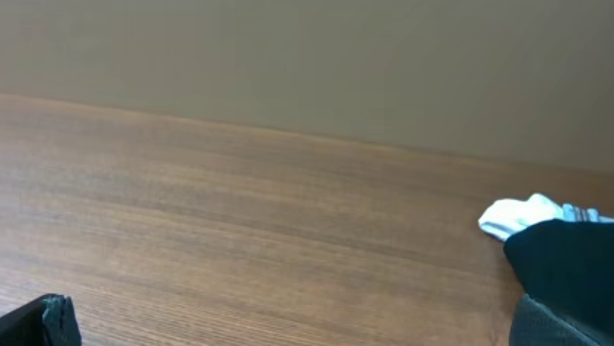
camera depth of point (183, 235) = 0.428 m
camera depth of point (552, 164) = 0.593 m
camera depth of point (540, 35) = 0.524 m
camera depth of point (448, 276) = 0.403 m
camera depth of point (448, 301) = 0.377 m
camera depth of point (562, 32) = 0.517 m
